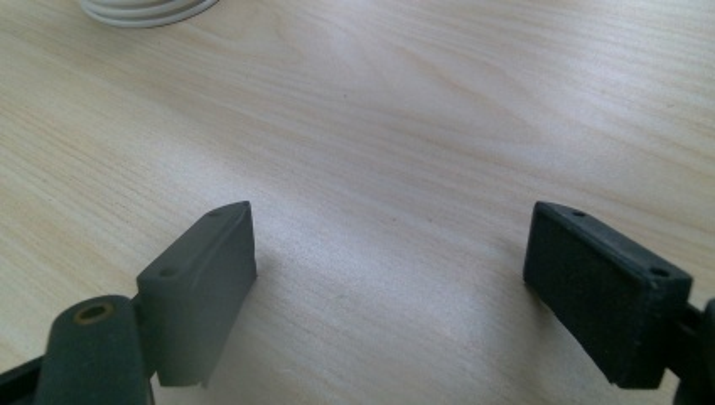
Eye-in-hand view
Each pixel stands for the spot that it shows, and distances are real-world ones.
[INFO] pixel column 316, row 272 to pixel column 274, row 118 straight line: 0.061 m
[INFO] pixel column 186, row 218 depth from viewpoint: 0.115 m
[INFO] pixel column 316, row 272 depth estimate: 0.106 m
[INFO] viewer distance to pixel column 537, row 66: 0.145 m
